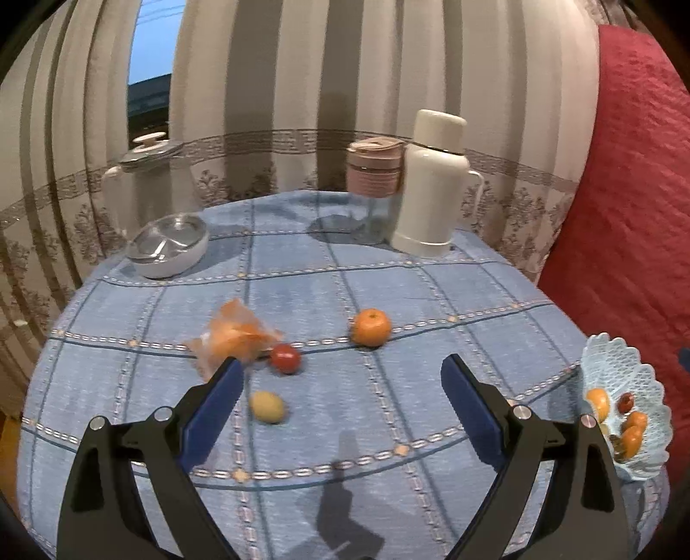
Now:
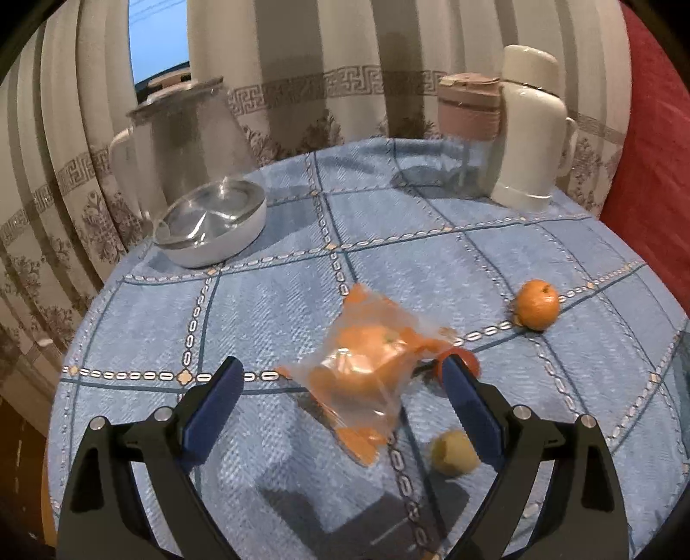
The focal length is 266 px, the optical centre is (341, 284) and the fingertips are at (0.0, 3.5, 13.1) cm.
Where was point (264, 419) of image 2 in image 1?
[171, 371]
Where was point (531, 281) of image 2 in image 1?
[366, 309]
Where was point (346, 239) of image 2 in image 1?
[253, 270]
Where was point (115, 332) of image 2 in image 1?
[93, 312]
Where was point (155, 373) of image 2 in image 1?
[115, 339]
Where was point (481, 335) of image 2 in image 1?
[318, 343]
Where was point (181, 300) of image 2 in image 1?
[139, 298]
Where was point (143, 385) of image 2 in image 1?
[107, 345]
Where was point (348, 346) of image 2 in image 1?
[213, 329]
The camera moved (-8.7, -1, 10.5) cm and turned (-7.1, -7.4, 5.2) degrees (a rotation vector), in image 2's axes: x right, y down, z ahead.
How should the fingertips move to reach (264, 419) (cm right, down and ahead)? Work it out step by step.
Match in image 1: (171, 371)
Lens distortion: too large to triangulate
Depth ≈ 13.9 cm
Right of the camera ≈ -4.6 cm
Down from the camera ≈ 8.1 cm
From the fingertips = (right, down, depth) - fingertips = (-4.6, 8.1, 13.9) - (0.0, 3.5, 13.1) = (-4.6, 4.6, 0.8) cm
Between the fingers? no
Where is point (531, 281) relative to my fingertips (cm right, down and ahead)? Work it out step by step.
Match in image 1: (366, 309)
Lens distortion: too large to triangulate
Depth ≈ 17.0 cm
Right of the camera ≈ 15.0 cm
Down from the camera ≈ -0.3 cm
From the fingertips = (right, down, depth) - fingertips = (15.0, -0.3, 17.0) - (0.0, 3.5, 13.1) = (15.0, -3.8, 3.9) cm
Between the fingers? no
